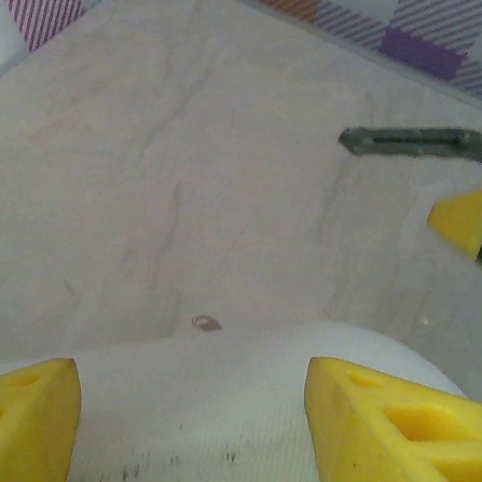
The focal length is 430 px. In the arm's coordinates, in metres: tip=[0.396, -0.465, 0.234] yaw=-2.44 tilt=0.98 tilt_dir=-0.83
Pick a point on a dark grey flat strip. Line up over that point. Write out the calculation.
Dark grey flat strip: at (422, 143)
Spot straight below the gripper: (208, 438)
Error right in the picture: about 0.196 m
Error up in the picture: about 0.230 m
Picture right, in the arm's axes = (cos(yaw), sin(yaw)) = (cos(-2.44), sin(-2.44)) = (-0.764, -0.645)
Picture up, in the arm's axes = (-sin(yaw), cos(yaw)) = (0.645, -0.764)
Move = error right * picture right + error up * picture up = 0.196 * (-0.764, -0.645) + 0.230 * (0.645, -0.764) = (-0.001, -0.302) m
Goal = tip + move = (0.396, -0.465) + (-0.001, -0.302) = (0.395, -0.767) m
Length of the move = sqrt((-0.001)^2 + (-0.302)^2) = 0.302 m
Lined up to begin with (within 0.02 m)? 0.302 >= 0.02, so no
